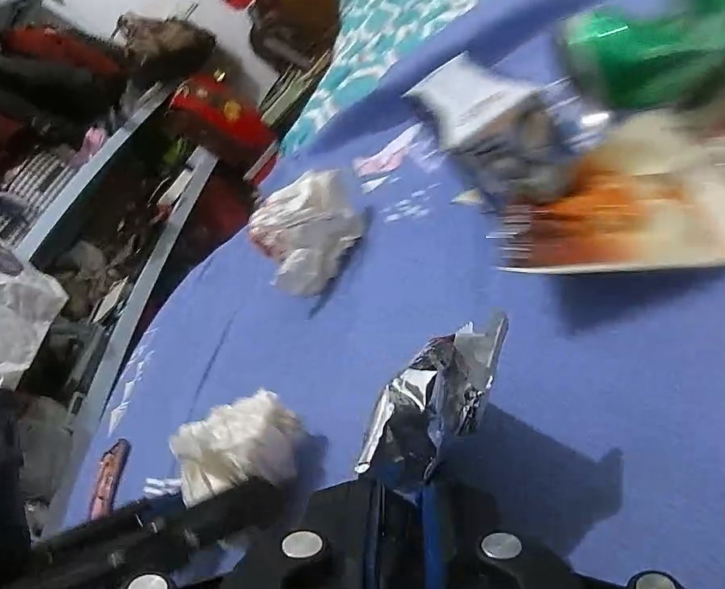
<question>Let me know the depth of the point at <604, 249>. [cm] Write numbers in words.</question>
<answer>thirteen centimetres</answer>
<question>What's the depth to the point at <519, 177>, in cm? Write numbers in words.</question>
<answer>nineteen centimetres</answer>
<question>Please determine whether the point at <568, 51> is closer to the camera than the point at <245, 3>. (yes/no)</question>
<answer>yes</answer>
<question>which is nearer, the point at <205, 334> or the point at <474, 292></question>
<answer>the point at <474, 292></answer>
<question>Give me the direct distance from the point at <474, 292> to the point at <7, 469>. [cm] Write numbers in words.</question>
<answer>twenty-three centimetres</answer>
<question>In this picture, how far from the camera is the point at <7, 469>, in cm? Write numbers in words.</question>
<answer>eighteen centimetres</answer>
